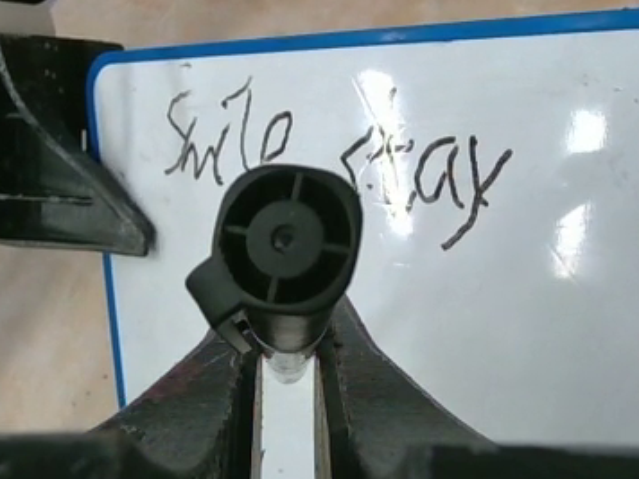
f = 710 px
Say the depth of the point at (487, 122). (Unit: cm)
23
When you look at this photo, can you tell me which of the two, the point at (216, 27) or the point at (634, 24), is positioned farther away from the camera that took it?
point at (216, 27)
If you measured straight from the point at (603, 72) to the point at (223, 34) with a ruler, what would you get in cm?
39
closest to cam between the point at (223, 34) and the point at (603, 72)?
point at (603, 72)
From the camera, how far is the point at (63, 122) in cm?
34
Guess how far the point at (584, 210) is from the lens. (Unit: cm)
21
